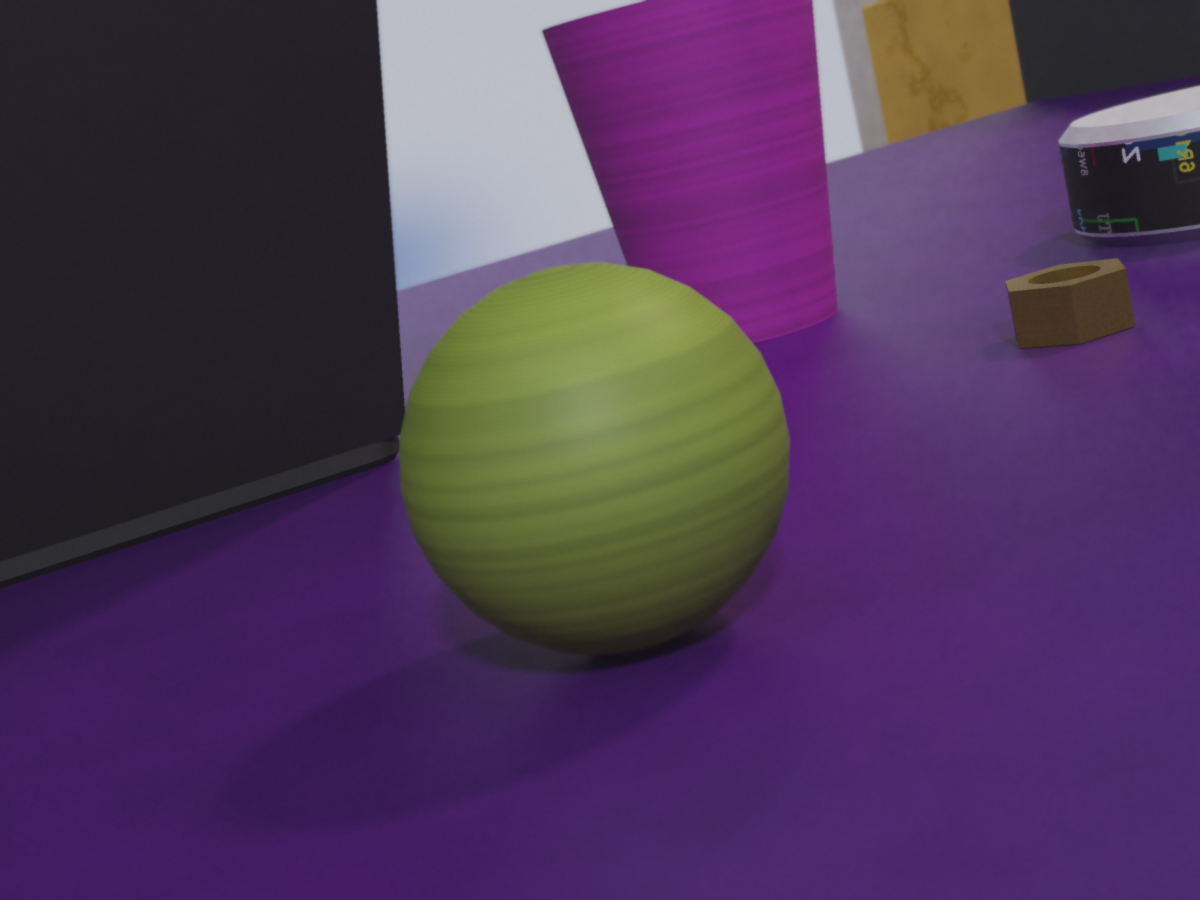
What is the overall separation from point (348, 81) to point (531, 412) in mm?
157

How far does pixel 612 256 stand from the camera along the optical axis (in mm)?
765

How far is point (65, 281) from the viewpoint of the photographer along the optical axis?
0.34 m

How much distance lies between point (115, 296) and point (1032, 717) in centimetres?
23.2

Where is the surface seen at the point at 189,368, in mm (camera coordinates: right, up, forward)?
(-93, 18, 372)

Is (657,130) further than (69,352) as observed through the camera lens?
Yes

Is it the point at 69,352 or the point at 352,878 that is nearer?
the point at 352,878

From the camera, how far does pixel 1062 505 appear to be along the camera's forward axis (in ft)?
0.85

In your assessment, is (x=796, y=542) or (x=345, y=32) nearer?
(x=796, y=542)

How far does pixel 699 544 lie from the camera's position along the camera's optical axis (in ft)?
0.71

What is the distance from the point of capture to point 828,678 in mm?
214

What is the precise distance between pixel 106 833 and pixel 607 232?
2.268 ft

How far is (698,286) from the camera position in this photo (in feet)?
1.50

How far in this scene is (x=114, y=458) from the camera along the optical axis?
0.38 meters

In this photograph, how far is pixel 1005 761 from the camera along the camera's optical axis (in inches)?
7.06

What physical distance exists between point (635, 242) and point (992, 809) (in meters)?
0.31

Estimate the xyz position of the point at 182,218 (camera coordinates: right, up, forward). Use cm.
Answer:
(-8.8, 4.9, 34.7)
